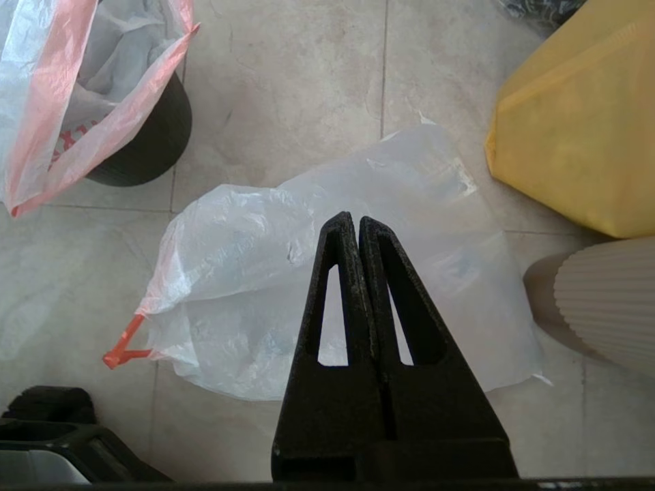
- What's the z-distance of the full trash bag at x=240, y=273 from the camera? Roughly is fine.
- Around 39cm
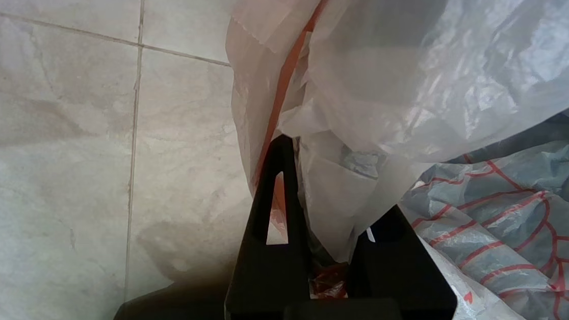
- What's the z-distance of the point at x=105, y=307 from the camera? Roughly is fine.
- Around 52cm
